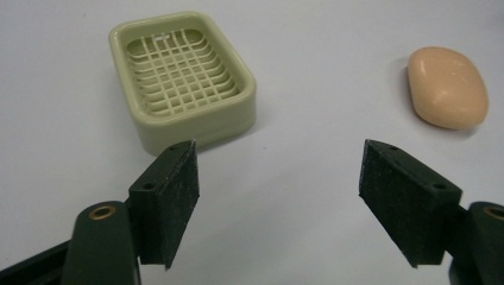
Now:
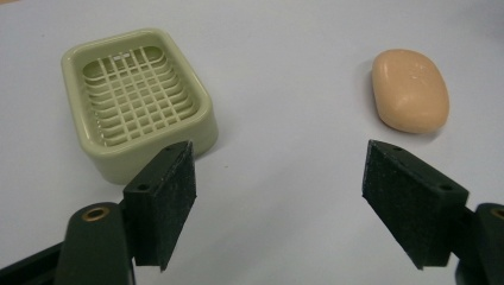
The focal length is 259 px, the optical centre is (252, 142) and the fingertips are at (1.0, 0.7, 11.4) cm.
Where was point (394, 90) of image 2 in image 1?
[431, 86]
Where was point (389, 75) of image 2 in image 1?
[426, 71]
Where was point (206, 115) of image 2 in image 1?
[248, 96]
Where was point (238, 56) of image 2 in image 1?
[274, 46]
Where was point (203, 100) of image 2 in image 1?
[247, 81]
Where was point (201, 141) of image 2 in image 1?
[242, 121]
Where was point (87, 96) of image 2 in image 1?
[132, 71]
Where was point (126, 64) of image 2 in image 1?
[167, 45]
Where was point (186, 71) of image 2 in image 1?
[228, 54]
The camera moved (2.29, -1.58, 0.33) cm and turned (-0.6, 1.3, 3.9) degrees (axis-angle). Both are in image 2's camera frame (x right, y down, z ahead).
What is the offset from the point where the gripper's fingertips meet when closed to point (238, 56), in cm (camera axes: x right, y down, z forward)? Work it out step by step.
In image 1: (274, 46)
Lens distortion: small
Without the rotation = (274, 46) rotated by (0.6, -1.3, -3.9) degrees = (261, 42)
Shift in x = 261 - 238 = 23 px
Pixels from centre = 261 - 252 = 9 px
Depth = (focal length * move right - pixels from centre * move ahead) / shift = (259 * 2.29 - 9 * 0.33) / 23 = (593.11 - 2.97) / 23 = 590.14 / 23 = 25.7 cm
Right of the camera = (x - centre x) * depth / focal length = (238 - 252) * 25.7 / 259 = -1.4 cm
Down from the camera = (y - centre y) * depth / focal length = (56 - 142) * 25.7 / 259 = -8.5 cm
Offset = (right, down, depth) - fingertips = (-1.4, -8.5, 25.7) - (1.0, 0.7, 11.4) = (-2.4, -9.2, 14.3) cm
Between the fingers? no
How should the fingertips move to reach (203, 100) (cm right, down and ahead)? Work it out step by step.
In image 1: (247, 81)
Lens distortion: small
Without the rotation = (247, 81) rotated by (0.6, -1.3, -3.9) degrees = (237, 79)
Shift in x = 237 - 203 = 34 px
Pixels from centre = 237 - 252 = -15 px
Depth = (focal length * move right - pixels from centre * move ahead) / shift = (259 * 2.29 - (-15) * 0.33) / 34 = (593.11 - (-4.95)) / 34 = 598.06 / 34 = 17.6 cm
Right of the camera = (x - centre x) * depth / focal length = (203 - 252) * 17.6 / 259 = -3.3 cm
Down from the camera = (y - centre y) * depth / focal length = (100 - 142) * 17.6 / 259 = -2.9 cm
Offset = (right, down, depth) - fingertips = (-3.3, -2.9, 17.6) - (1.0, 0.7, 11.4) = (-4.3, -3.6, 6.2) cm
Between the fingers? no
